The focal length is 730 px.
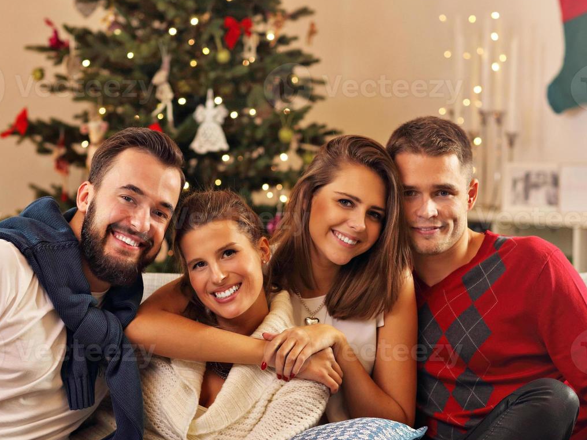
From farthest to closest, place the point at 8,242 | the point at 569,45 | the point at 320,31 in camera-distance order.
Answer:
1. the point at 320,31
2. the point at 569,45
3. the point at 8,242

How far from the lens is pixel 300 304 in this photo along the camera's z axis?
1742mm

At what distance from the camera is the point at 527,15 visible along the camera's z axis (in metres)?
4.02

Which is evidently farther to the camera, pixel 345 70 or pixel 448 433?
pixel 345 70

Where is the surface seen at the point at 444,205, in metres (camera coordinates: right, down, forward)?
(0.34, -0.03, 1.66)

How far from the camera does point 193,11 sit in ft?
10.1

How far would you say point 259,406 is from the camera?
1.50m

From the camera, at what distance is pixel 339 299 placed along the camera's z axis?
1.68 meters

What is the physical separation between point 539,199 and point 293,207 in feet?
7.11

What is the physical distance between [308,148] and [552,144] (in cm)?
150

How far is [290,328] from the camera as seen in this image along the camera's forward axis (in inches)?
60.4

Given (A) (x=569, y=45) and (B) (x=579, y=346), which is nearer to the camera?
(B) (x=579, y=346)

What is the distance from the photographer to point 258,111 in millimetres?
3149

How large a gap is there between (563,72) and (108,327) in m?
3.10

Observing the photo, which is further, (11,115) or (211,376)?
(11,115)

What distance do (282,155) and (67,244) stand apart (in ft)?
5.83

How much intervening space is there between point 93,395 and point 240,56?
6.41 feet

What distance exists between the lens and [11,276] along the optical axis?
1.38 meters

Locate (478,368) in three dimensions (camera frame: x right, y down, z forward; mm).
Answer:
(413, 332, 1616)

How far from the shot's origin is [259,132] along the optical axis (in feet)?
10.1

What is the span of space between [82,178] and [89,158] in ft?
2.94

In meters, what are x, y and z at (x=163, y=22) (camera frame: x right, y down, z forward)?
(-0.55, -0.84, 3.15)

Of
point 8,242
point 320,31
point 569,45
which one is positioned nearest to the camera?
point 8,242
